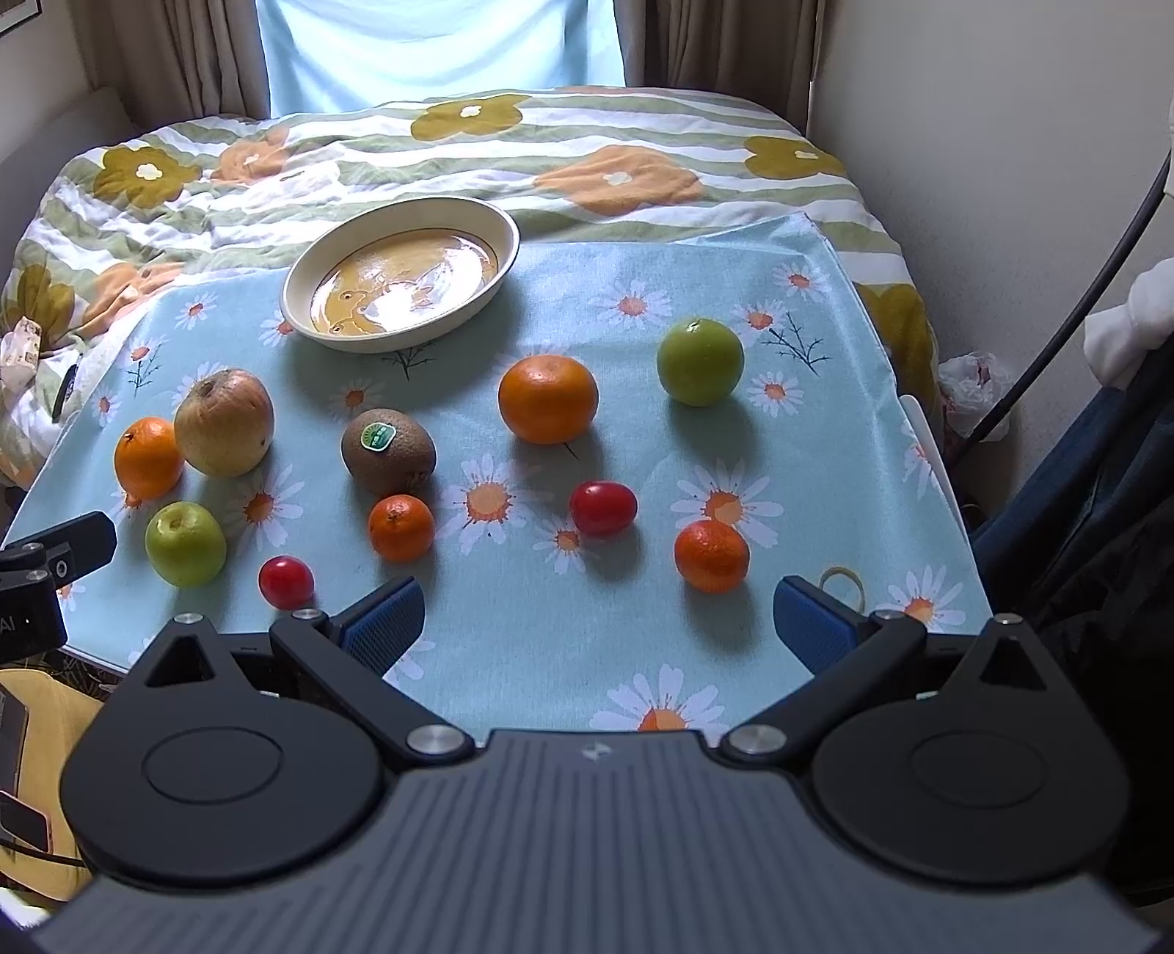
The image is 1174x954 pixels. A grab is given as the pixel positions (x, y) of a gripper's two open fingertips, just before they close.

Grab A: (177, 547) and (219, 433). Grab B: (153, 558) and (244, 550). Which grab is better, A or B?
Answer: B

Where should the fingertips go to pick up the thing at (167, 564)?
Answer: [[166, 602], [227, 507]]

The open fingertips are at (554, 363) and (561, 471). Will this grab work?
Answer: Yes

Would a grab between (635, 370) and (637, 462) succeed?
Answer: No

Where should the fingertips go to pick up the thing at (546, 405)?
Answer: [[491, 419], [607, 414]]

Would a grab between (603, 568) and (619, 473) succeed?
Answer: Yes

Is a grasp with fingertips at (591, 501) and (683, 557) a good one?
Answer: No

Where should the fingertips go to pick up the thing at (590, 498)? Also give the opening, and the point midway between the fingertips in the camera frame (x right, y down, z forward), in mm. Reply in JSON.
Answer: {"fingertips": [[539, 514], [667, 517]], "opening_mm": 70, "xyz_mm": [5, 36, 297]}

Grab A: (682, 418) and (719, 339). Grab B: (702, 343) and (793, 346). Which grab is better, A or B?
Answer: A

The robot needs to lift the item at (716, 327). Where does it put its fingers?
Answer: [[645, 368], [746, 374]]

